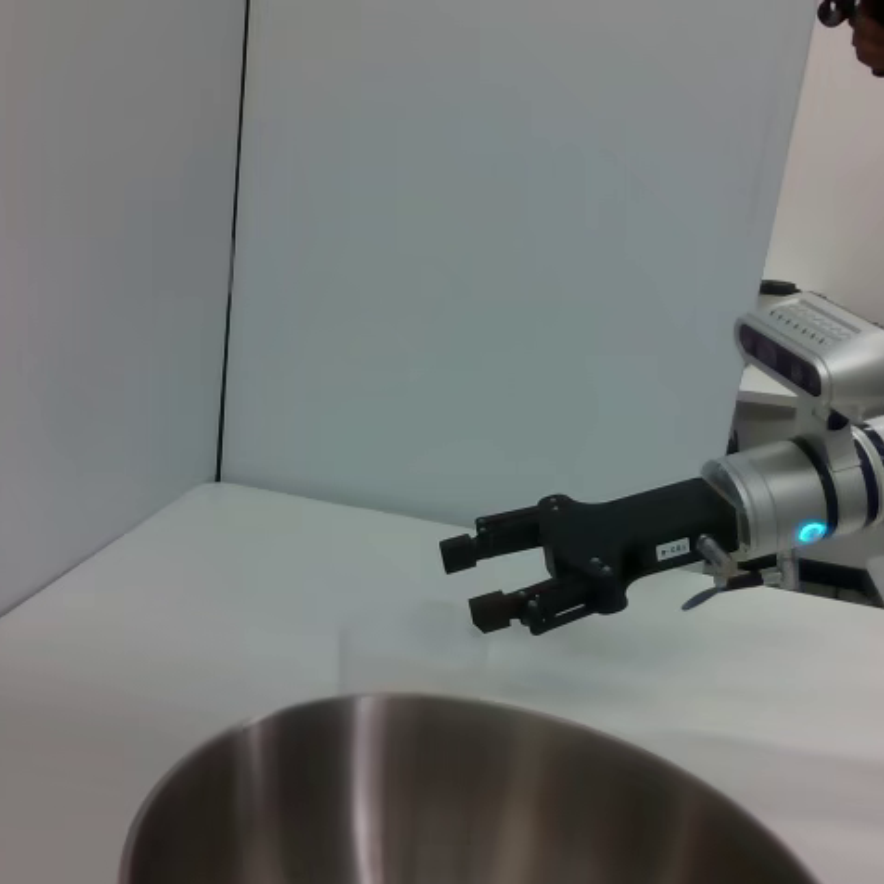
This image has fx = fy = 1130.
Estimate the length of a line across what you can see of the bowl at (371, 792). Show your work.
True span ≈ 19.0 cm
Edge pixels: (152, 792), (716, 792)
Apparent span = 716 - 152 = 564 px
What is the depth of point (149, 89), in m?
0.731
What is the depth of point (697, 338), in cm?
81.0
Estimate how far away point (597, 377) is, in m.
0.839
